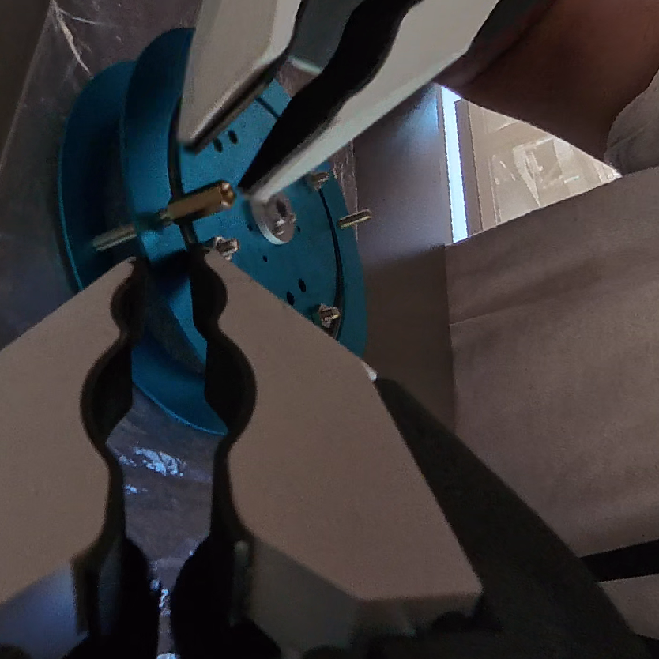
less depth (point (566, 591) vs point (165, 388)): point (566, 591)
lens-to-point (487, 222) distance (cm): 223
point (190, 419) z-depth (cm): 16
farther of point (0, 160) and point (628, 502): point (628, 502)
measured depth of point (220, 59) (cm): 13
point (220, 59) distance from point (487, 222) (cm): 218
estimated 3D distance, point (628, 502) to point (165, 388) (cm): 25
